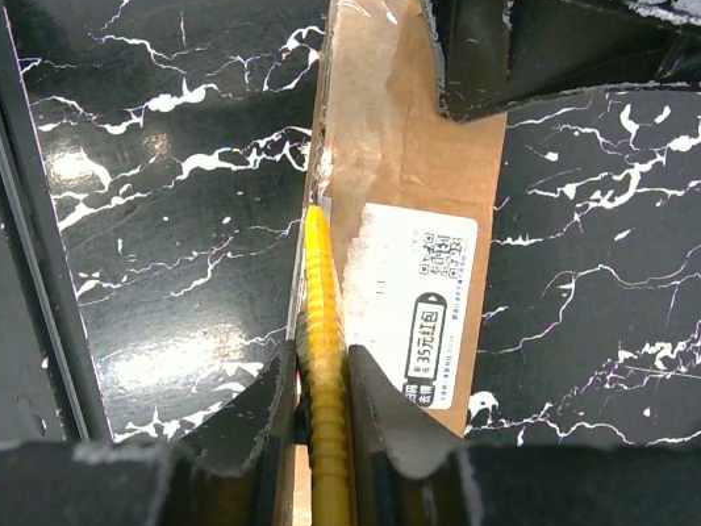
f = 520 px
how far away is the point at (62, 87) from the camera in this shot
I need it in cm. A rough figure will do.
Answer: The depth is 25 centimeters.
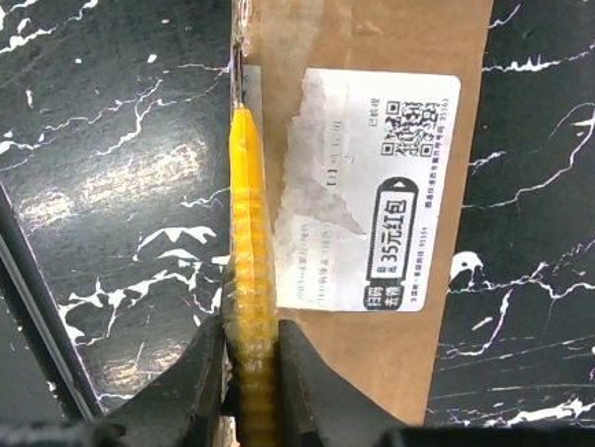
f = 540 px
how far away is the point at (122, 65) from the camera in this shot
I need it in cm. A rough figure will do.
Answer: The depth is 22 centimeters.
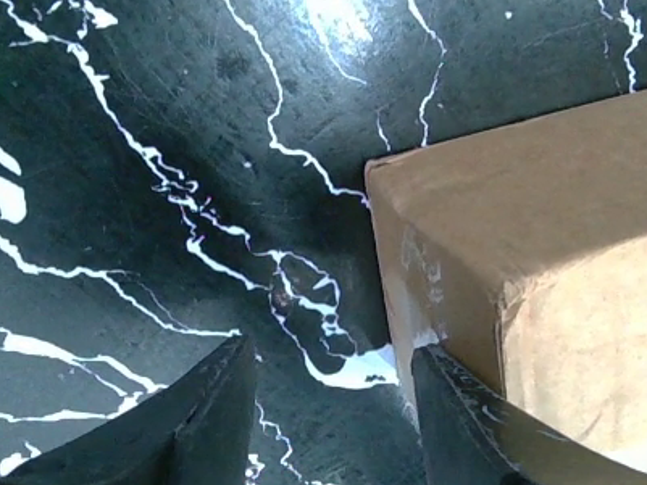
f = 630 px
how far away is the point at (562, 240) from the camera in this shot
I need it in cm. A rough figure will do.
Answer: The depth is 12 centimeters.
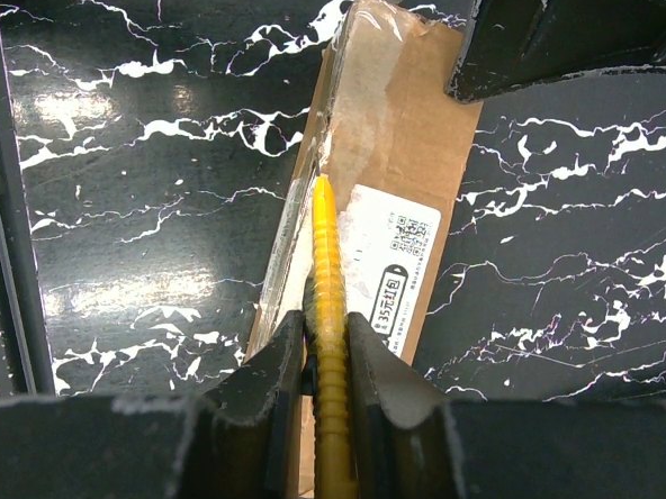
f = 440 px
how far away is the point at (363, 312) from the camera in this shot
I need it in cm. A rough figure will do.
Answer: The depth is 21 centimeters.
